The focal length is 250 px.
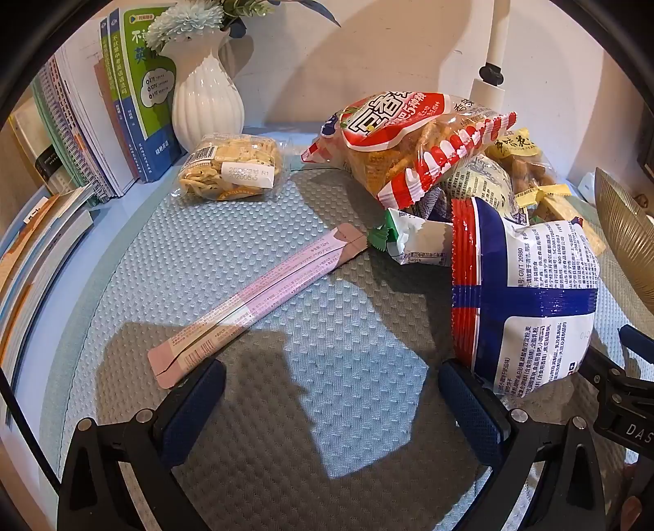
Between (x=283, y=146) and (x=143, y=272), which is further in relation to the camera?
(x=283, y=146)

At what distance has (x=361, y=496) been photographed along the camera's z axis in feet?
0.236

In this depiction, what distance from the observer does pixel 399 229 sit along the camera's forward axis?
114 mm

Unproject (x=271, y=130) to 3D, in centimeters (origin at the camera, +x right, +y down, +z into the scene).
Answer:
(-8.6, -22.6, 31.5)

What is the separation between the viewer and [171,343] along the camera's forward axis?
0.105 m

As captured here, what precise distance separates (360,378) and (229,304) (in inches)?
2.82

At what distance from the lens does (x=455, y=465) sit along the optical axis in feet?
0.250

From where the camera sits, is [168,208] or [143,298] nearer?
[143,298]

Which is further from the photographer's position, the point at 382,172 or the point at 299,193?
the point at 299,193

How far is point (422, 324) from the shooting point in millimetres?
118

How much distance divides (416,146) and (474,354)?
99mm

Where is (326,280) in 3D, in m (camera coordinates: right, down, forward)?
(-0.002, -0.002, 0.133)

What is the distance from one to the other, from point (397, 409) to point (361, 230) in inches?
4.20

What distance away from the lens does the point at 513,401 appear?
0.091 metres

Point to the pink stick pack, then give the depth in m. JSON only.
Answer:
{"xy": [254, 302], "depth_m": 0.119}

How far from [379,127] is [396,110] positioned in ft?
0.057

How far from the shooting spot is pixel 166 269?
0.449 ft

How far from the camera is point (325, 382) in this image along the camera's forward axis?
4.00 inches
